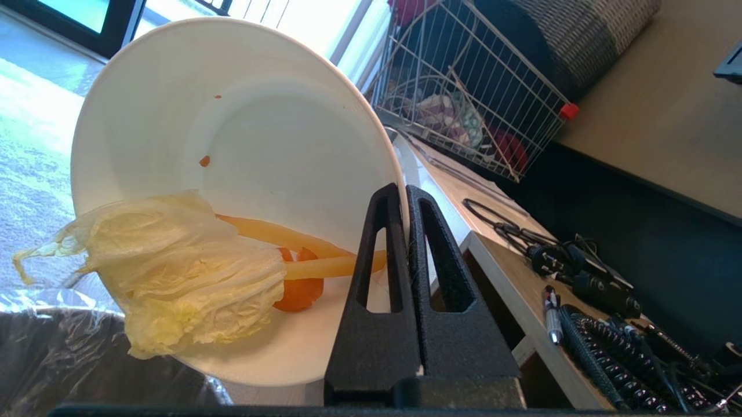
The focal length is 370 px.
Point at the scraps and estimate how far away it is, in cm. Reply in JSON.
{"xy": [185, 272], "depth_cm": 14.9}
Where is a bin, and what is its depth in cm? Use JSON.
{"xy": [70, 359], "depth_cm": 23.5}
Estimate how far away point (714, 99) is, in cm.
70.8
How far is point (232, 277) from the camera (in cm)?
15.1
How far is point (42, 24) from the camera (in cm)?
132.4
